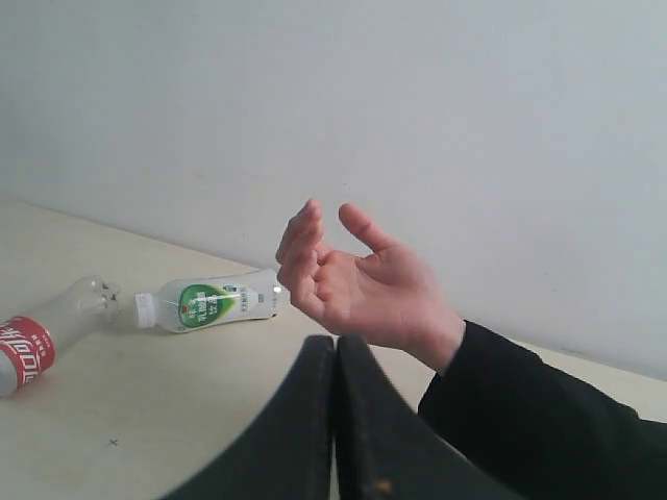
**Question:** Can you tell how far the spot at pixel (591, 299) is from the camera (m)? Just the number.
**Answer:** 0.67

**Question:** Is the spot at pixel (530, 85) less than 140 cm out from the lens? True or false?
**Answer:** true

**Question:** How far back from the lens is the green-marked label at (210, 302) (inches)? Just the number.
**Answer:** 25

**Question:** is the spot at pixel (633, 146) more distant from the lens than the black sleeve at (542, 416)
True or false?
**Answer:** true

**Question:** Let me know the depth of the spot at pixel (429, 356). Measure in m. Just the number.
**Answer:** 0.32

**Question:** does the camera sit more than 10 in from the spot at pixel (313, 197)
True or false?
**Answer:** true

